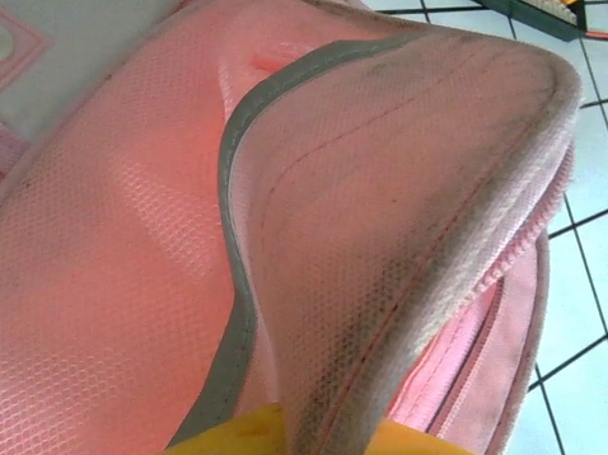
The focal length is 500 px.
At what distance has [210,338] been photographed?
0.173 metres

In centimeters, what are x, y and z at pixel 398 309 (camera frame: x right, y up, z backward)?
(1.2, -1.1, -6.6)

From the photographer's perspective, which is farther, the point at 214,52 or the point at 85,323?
the point at 214,52

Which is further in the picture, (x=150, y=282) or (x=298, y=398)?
(x=150, y=282)

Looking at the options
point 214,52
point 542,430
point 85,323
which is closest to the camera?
point 85,323

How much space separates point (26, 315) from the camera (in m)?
0.161

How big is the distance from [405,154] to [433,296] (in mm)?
30

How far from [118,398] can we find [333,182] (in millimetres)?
116

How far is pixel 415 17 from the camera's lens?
1.271 feet

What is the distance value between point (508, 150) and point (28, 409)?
156mm

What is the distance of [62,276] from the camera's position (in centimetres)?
16.8

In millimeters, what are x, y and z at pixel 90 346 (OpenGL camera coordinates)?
(-71, -40, -164)

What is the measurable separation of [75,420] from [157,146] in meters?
0.099

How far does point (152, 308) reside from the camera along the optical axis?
0.570ft

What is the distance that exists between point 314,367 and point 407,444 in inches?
0.70

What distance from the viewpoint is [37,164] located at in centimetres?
17.6

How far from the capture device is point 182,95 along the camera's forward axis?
0.195 m

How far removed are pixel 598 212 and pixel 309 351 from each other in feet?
1.559

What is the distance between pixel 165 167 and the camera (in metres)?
0.187

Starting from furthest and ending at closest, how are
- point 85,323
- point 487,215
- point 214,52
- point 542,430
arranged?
point 542,430
point 214,52
point 85,323
point 487,215

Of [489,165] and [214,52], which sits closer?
[489,165]

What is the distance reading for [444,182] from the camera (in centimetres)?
7.6

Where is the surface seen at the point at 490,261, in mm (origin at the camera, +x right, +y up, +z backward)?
(25, -5, -69)
